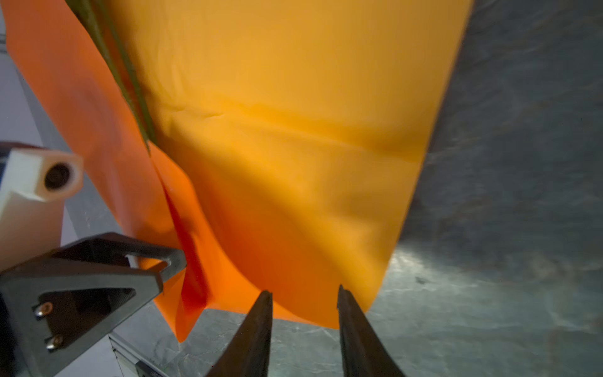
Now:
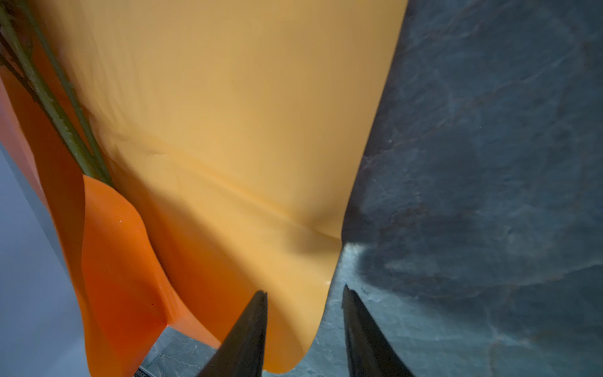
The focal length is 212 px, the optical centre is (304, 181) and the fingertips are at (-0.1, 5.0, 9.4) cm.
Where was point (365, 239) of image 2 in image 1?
[424, 229]
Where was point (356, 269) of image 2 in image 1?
[412, 258]
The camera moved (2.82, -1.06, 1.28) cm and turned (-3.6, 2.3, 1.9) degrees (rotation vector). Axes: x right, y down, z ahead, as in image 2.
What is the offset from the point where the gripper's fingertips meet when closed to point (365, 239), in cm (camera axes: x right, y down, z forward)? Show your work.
In image 1: (424, 229)
Lens distortion: small
Without the rotation = (424, 229) rotated by (3.6, -2.3, -1.9) degrees = (413, 211)
Disparity in x = 413 - 365 = 48 px
Pixels from centre = 413 - 304 = 109 px
Depth = (focal length * move right - pixels from centre * move ahead) / disparity = (212 * 2.82 - 109 * 1.28) / 48 = (597.84 - 139.52) / 48 = 458.32 / 48 = 9.5 cm
Right of the camera: about 2.7 cm
Down from the camera: about 2.4 cm
From the fingertips = (right, down, depth) - fingertips = (2.7, 2.4, 9.5) - (-0.1, 5.0, 9.4) = (2.8, -2.6, 0.1) cm
Would the fingertips close on that exact spot? no
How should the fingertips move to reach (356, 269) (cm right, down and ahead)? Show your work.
In image 1: (412, 258)
Lens distortion: small
Without the rotation = (412, 258) rotated by (3.6, -2.3, -1.9) degrees = (402, 239)
Disparity in x = 402 - 356 = 46 px
Pixels from centre = 402 - 304 = 98 px
Depth = (focal length * move right - pixels from centre * move ahead) / disparity = (212 * 2.82 - 98 * 1.28) / 46 = (597.84 - 125.44) / 46 = 472.4 / 46 = 10.3 cm
Right of the camera: about 2.5 cm
Down from the camera: about 4.0 cm
From the fingertips = (right, down, depth) - fingertips = (2.5, 4.0, 10.3) - (-0.1, 5.0, 9.4) = (2.6, -1.0, 0.9) cm
Would the fingertips close on that exact spot? maybe
